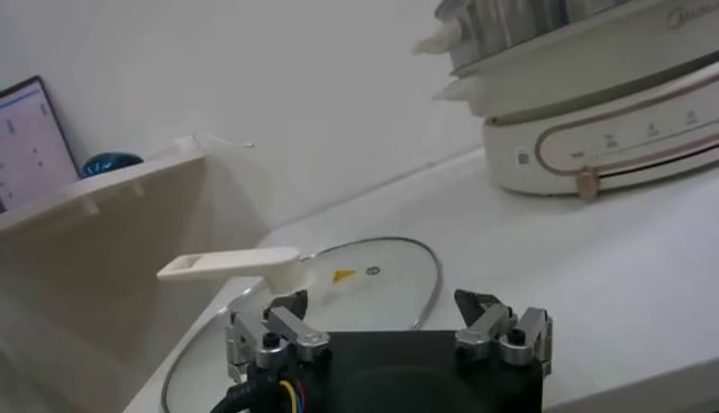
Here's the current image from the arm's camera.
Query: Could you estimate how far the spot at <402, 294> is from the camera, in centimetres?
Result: That's 31.8 cm.
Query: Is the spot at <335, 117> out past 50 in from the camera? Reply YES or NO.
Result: NO
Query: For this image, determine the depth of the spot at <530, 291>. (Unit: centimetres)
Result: 26.7 cm.
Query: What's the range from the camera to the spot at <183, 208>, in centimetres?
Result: 79.0 cm, roughly.
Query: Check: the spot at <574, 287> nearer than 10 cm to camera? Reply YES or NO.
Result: NO
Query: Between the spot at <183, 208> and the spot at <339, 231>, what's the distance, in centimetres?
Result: My estimate is 40.3 cm.
